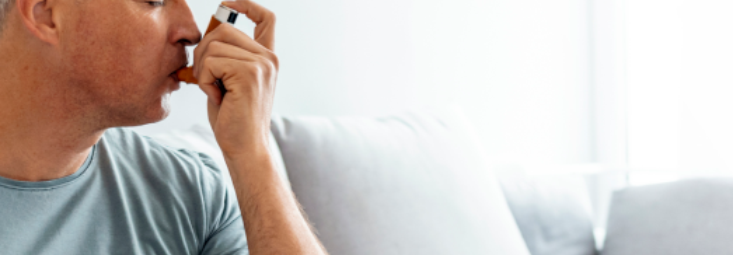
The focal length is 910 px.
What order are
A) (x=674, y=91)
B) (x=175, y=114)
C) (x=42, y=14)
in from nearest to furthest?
1. (x=42, y=14)
2. (x=175, y=114)
3. (x=674, y=91)

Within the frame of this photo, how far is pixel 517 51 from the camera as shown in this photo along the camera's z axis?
2685mm

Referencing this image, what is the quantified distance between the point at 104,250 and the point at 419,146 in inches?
31.0

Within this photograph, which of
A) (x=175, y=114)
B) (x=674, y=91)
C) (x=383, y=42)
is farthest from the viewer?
(x=674, y=91)

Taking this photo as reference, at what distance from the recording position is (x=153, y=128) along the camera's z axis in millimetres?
1710

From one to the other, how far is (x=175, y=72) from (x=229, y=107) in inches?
3.0

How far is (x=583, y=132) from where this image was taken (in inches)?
117

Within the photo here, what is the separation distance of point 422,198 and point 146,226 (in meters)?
0.63

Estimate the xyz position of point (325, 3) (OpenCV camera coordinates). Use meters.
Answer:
(-0.09, -0.29, 2.08)

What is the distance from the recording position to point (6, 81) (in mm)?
981

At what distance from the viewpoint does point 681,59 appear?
274cm

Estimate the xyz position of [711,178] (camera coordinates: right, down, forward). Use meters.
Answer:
(0.71, 0.10, 1.91)

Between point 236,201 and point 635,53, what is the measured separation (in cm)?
195

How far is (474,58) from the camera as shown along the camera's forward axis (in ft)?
8.33

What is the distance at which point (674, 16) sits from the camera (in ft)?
9.06

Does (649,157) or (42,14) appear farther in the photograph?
(649,157)

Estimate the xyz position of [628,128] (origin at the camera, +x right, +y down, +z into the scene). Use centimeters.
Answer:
(82, 0, 291)

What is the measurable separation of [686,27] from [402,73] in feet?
3.12

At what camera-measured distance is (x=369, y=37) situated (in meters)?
2.20

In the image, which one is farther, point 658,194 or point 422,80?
point 422,80

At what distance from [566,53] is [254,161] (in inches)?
77.4

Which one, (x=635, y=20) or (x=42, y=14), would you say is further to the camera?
(x=635, y=20)

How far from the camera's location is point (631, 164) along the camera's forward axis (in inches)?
114
